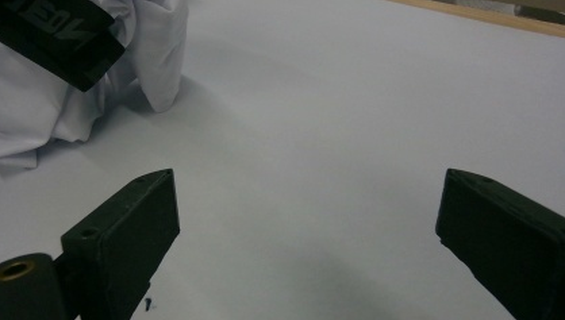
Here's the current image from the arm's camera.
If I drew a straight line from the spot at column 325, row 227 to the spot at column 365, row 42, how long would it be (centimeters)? Just about 21.6 cm.
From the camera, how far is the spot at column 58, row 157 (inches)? It's about 7.7 in away.
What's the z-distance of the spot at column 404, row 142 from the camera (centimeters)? Around 19.5 cm.
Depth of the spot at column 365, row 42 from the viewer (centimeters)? About 29.3 cm.
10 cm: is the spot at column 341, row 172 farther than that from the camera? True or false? True.
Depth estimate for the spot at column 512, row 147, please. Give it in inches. That's 7.4 in.
